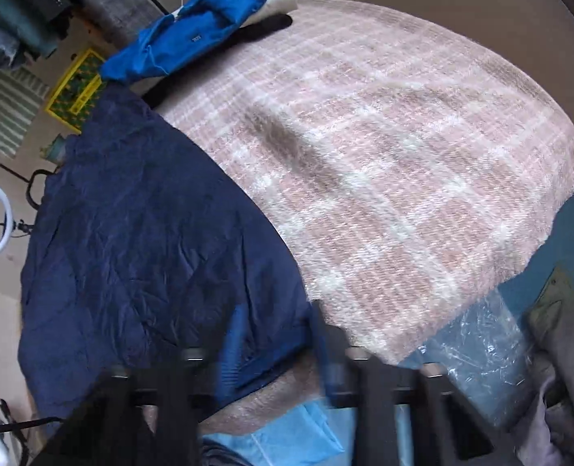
Q1. Looking at this photo, is the point at (99, 174) or the point at (418, 269) farther from where the picture was taken? Use a full sentence.
A1. Of the point at (99, 174) and the point at (418, 269), the more distant from the viewpoint is the point at (99, 174).

Q2. Tell me how far it is between the point at (174, 334) and the point at (490, 273). Use a full sentence.
A2. The straight-line distance between the point at (174, 334) and the point at (490, 273) is 18.5 centimeters.

Q3. Range to the point at (174, 334)? Use a full sentence.
A3. The estimated depth of the point at (174, 334) from the camera is 13.2 centimeters.

Q4. In the actual world, the point at (338, 275) is how far from the point at (99, 174)? Use a full sentence.
A4. The real-world distance between the point at (338, 275) and the point at (99, 174) is approximately 27.1 centimeters.

Q5. How much greater is the camera distance to the point at (289, 222) than to the point at (490, 273)? Use a full sentence.
A5. Relative to the camera, the point at (289, 222) is deeper than the point at (490, 273) by 5.4 centimeters.

